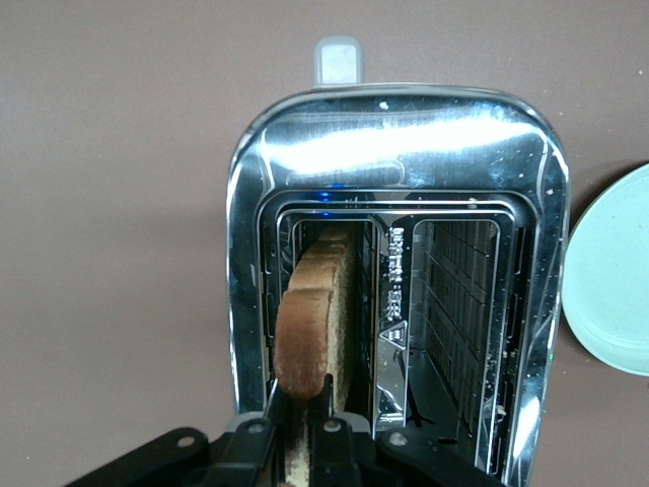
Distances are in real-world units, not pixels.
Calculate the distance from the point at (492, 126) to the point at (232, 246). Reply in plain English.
I'd say 11.8 cm.
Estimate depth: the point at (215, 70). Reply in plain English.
Maybe 32.6 cm.
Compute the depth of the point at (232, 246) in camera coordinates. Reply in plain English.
Maybe 17.1 cm.
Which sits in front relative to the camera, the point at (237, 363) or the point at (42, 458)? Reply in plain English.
That's the point at (237, 363).
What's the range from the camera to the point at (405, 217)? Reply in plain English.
16.6 cm.
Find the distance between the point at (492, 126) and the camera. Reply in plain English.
15.7 cm, roughly.
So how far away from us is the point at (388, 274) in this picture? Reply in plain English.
Approximately 17.3 cm.
